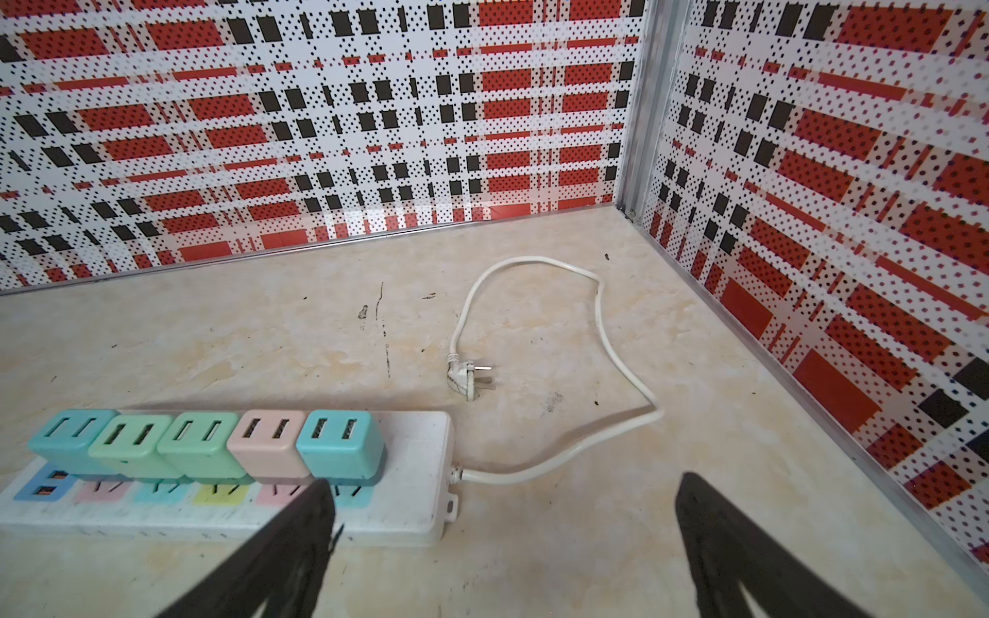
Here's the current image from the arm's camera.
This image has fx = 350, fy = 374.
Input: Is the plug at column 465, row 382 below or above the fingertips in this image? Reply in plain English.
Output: The plug at column 465, row 382 appears above the fingertips in the image.
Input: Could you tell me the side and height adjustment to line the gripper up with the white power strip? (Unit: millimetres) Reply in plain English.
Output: Move 62 mm to the left and 118 mm down to align with the white power strip.
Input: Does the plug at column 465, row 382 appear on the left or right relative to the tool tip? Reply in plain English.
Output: From what I can see, left.
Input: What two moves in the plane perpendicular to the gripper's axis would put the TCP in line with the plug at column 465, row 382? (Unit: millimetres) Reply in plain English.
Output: Aligning the claw with the plug at column 465, row 382 in the gripper's frame takes 27 mm to the left and 98 mm down.
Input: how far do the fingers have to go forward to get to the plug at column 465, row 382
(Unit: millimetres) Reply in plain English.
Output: About 167 mm along the axis.
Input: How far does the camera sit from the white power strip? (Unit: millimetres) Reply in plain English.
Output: Approximately 213 mm.
